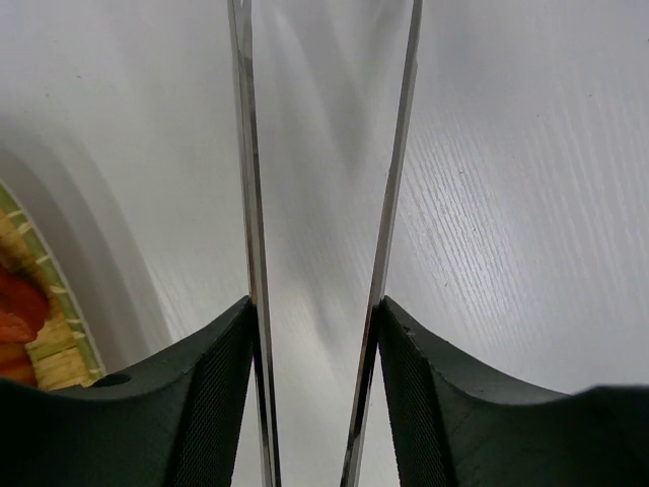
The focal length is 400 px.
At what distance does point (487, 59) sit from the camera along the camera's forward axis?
184 millimetres

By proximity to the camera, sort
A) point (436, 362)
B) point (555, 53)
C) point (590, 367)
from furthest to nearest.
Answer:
point (590, 367) → point (555, 53) → point (436, 362)

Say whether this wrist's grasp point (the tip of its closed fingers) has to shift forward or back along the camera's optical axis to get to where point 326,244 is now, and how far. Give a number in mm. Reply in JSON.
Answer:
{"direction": "forward", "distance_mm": 56}

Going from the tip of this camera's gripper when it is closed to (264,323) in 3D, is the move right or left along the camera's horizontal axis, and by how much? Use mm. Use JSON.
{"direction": "left", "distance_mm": 29}

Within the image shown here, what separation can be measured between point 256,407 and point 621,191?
8.67 inches

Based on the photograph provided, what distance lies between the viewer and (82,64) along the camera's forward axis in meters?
0.196

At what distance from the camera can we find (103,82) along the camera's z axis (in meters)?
0.197

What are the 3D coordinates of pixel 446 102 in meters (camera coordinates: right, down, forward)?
(0.058, -0.069, 0.189)

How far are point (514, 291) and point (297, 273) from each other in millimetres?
113

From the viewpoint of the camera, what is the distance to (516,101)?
0.186 m

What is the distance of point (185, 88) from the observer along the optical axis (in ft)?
0.640

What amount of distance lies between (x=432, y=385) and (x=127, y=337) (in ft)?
0.654

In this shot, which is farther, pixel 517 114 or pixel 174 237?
pixel 174 237

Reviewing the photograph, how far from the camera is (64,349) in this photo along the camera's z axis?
20.5 cm

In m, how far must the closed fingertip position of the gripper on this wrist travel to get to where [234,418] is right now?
0.053

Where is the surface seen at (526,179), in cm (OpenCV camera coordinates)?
(9.9, -3.3, 19.3)

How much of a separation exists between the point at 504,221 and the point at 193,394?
174 millimetres

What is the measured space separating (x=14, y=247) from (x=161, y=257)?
2.73 inches

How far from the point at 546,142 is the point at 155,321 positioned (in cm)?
22.2

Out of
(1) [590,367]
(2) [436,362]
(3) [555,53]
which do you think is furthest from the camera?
(1) [590,367]

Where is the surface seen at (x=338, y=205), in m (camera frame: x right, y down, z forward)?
(0.007, -0.021, 0.201)

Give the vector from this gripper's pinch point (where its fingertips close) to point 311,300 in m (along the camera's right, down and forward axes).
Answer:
(-0.003, 0.008, 0.062)

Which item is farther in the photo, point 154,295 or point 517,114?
point 154,295

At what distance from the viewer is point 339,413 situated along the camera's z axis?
0.733 feet

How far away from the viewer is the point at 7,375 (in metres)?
0.205

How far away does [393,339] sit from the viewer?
0.110 metres
